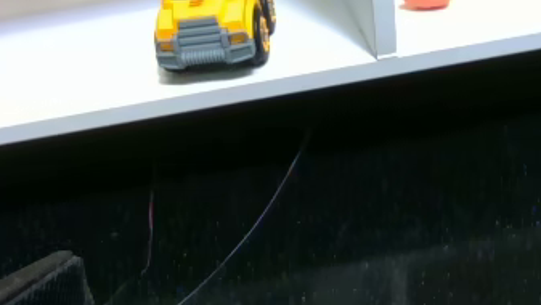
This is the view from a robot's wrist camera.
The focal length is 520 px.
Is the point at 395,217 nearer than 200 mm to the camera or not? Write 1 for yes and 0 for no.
0
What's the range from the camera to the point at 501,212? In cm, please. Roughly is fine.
Roughly 31 cm.
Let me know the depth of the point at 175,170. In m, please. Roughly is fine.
The camera is 0.40 m from the point at 175,170.
